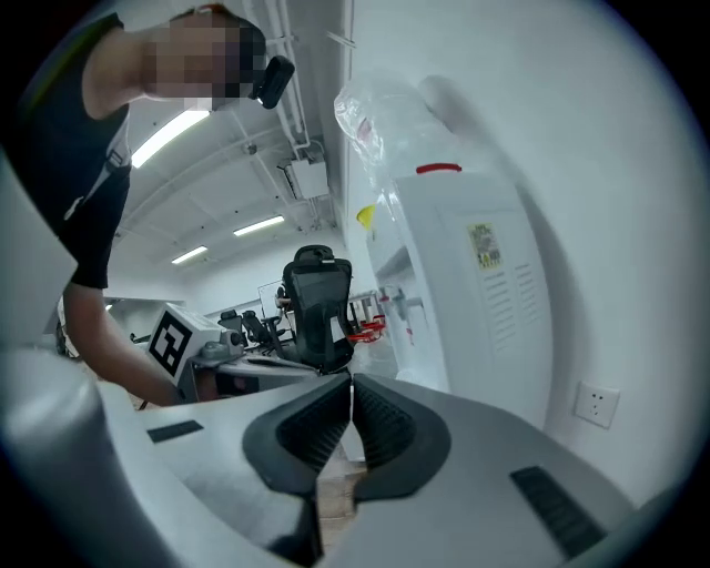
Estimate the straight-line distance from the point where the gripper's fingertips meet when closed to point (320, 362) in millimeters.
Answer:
960

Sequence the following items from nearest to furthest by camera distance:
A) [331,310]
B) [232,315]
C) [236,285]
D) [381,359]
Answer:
[381,359] < [331,310] < [232,315] < [236,285]

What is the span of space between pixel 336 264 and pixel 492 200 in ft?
3.148

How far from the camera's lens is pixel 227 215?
3.250 meters

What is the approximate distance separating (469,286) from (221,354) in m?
0.322

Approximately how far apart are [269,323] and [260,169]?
10.038 feet

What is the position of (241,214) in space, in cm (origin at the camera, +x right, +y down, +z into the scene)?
(-276.8, -184.6, 340.2)

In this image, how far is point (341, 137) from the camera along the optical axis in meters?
1.498

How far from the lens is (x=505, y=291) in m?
0.210

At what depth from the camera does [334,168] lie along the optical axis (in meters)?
2.596

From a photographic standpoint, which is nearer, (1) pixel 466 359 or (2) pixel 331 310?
(1) pixel 466 359

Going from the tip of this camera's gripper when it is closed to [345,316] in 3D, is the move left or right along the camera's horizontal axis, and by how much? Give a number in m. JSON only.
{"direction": "left", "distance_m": 0.061}

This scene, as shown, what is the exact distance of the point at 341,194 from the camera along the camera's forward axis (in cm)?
288.4

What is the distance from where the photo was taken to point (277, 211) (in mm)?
3775

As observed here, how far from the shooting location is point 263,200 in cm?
325.9

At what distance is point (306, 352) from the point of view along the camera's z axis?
0.949 metres

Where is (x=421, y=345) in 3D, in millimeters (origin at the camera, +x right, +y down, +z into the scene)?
(144, 121, 341)

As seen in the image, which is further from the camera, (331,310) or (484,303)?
(331,310)

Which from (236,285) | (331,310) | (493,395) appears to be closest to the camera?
(493,395)

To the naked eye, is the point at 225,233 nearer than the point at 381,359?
No

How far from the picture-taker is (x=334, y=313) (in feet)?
3.501

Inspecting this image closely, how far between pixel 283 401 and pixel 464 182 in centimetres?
34.4

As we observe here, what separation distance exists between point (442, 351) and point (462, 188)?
0.250m

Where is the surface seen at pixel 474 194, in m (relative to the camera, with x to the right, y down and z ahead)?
(0.193, -0.156, 0.215)

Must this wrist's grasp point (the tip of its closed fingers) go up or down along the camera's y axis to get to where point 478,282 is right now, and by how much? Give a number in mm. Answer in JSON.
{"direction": "up", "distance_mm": 65}

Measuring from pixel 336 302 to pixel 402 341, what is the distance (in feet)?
2.431

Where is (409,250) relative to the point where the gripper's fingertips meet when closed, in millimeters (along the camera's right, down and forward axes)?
(84, -109, 117)
